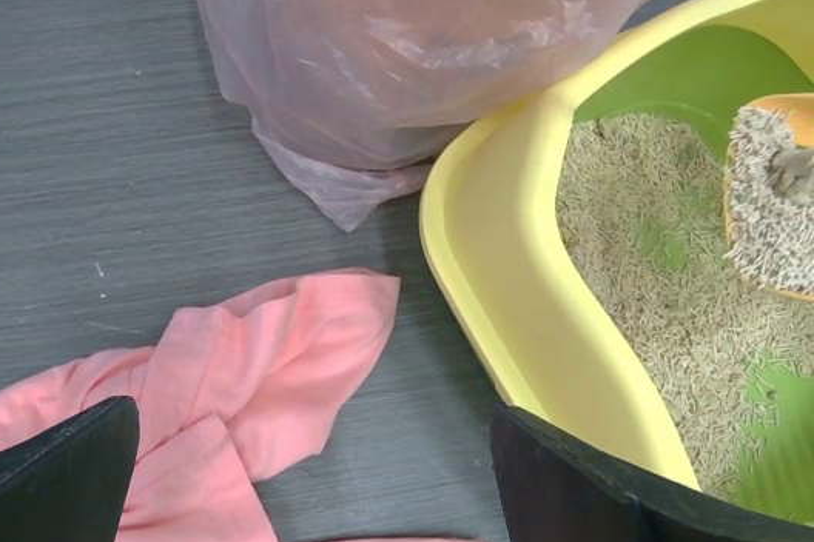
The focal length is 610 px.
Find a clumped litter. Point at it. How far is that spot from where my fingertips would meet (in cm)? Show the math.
Where the fingertips would meet: pixel (312, 411), depth ≈ 14.9 cm
Clumped litter: pixel (640, 217), depth ≈ 41.9 cm
Forward = object depth − fingertip depth = 41.9 − 14.9 = 27.0 cm
Right of the fingertips ≈ 22.5 cm
Down from the fingertips ≈ -10.4 cm
Total distance = √(forward² + right² + down²) = √(27.0² + 22.5² + (-10.4)²) = 36.7 cm
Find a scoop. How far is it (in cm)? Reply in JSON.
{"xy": [791, 167], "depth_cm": 28.5}
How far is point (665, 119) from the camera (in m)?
0.427
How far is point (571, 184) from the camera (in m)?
0.405
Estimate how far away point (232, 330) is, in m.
0.360
